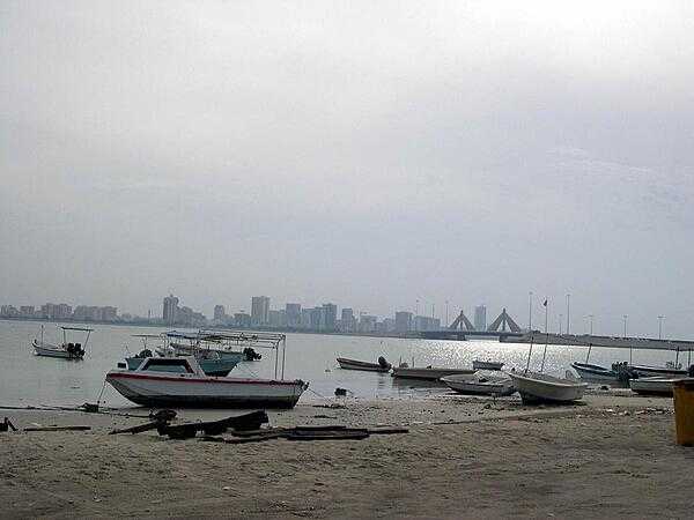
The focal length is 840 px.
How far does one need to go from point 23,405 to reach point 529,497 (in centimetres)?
2653

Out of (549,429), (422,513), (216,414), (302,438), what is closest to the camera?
(422,513)

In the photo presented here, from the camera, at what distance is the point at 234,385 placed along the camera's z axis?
2816 centimetres

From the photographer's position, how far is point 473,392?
4191cm

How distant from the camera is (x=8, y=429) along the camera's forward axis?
18.7 m

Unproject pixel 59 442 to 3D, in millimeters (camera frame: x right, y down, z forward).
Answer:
(-4750, 3011, 13898)

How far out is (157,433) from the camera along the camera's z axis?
15.6m

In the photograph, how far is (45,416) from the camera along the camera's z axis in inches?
1014

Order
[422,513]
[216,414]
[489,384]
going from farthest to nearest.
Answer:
[489,384]
[216,414]
[422,513]

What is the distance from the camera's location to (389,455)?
508 inches

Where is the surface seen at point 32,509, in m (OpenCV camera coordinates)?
(-3.23, 2.56, 8.65)

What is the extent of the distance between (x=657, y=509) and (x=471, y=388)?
33198 mm

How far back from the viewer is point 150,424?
1562 centimetres

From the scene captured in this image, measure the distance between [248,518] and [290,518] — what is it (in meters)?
0.43

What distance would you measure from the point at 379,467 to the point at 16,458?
4.98 m

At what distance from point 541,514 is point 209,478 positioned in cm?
409

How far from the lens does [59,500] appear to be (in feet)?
29.8

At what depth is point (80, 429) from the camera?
1762 centimetres

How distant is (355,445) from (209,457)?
2.74 metres

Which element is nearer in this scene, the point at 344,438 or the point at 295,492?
the point at 295,492

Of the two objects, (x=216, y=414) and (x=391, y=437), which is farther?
(x=216, y=414)

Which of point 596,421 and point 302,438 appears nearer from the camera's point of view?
point 302,438

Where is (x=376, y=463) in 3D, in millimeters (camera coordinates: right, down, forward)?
(426, 2945, 12133)
